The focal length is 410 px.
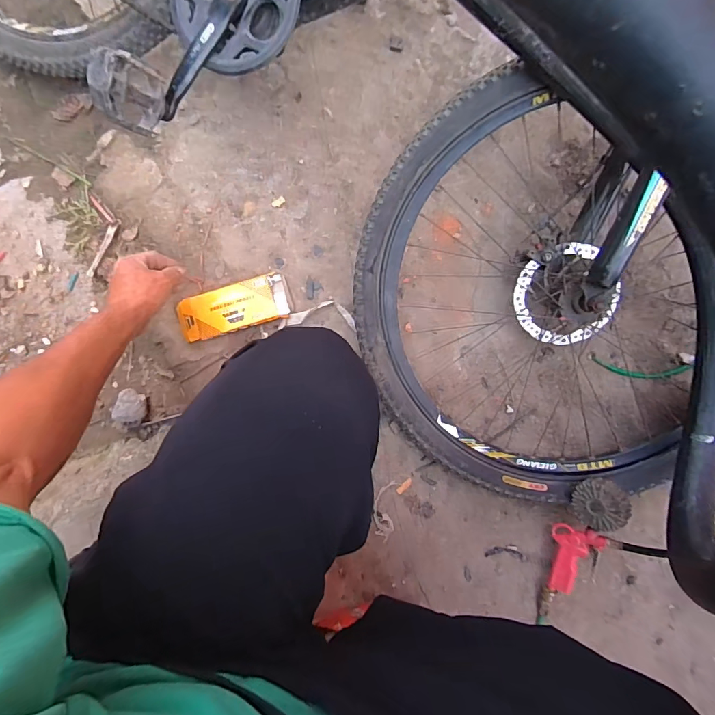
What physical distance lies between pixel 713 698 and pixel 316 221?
3.433 feet

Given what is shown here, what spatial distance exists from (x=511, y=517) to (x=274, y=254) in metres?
0.607

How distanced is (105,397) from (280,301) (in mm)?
339

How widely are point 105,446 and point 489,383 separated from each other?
646 millimetres

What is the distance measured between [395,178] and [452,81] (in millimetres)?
304

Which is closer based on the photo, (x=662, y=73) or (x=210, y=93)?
(x=662, y=73)

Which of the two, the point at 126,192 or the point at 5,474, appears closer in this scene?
the point at 5,474

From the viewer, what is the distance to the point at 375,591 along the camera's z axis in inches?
27.42

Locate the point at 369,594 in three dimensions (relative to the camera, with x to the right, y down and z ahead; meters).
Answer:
(0.020, 0.400, 0.693)

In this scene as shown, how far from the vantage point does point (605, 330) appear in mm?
657

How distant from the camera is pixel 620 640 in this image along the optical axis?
0.672 m

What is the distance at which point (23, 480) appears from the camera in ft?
1.038

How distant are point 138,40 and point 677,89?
2.527ft

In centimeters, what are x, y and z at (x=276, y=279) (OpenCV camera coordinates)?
(-13.8, -13.4, 69.8)

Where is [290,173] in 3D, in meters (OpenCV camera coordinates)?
(-0.117, -0.320, 0.711)

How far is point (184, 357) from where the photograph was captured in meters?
0.693

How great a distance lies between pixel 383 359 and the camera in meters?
0.619

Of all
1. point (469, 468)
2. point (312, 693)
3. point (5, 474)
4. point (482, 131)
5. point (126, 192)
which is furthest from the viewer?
point (126, 192)

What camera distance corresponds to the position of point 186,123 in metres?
0.715

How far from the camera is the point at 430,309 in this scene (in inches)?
27.59

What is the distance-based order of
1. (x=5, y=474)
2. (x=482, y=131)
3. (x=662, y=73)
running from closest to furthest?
(x=662, y=73) → (x=5, y=474) → (x=482, y=131)

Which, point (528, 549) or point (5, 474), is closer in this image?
point (5, 474)

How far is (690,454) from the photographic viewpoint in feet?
1.866
